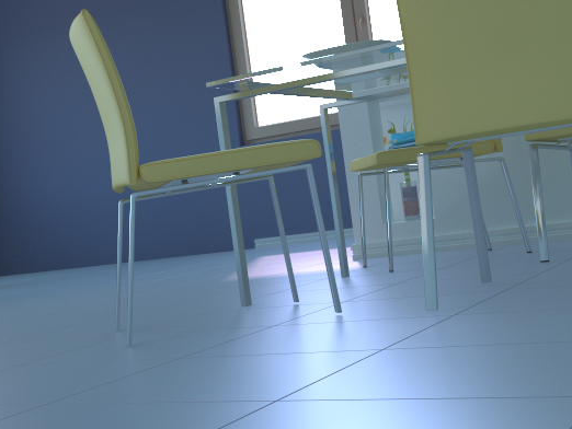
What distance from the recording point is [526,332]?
154 centimetres

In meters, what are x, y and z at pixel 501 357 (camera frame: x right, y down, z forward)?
(0.29, 0.20, 1.34)

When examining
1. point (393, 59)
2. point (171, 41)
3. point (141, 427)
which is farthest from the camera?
point (171, 41)

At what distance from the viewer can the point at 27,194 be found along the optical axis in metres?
7.63

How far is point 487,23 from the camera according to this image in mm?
1856

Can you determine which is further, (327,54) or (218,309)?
(218,309)

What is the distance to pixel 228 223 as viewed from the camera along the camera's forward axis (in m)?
6.78

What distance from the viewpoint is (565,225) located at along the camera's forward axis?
3537 millimetres

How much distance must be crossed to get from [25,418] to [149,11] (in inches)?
235

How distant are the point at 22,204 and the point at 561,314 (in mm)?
6519

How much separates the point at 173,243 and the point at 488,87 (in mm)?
5289

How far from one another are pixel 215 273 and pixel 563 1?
2694 millimetres

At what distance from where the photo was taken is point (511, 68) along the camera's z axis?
6.09 feet

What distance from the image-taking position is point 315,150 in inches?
81.4

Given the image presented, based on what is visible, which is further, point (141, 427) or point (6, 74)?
point (6, 74)

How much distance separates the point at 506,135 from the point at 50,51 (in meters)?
5.99

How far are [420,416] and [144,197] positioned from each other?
4.58 feet

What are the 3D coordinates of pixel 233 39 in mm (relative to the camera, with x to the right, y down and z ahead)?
(-362, -1203, 6712)

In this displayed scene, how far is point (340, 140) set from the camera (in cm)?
635

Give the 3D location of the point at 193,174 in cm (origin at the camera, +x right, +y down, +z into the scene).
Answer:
(-19, -8, 201)

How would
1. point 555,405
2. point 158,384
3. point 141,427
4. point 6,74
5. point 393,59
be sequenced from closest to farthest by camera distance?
point 555,405
point 141,427
point 158,384
point 393,59
point 6,74

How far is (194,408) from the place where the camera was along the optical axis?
124 cm

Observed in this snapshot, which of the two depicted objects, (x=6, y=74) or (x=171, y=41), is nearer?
(x=171, y=41)
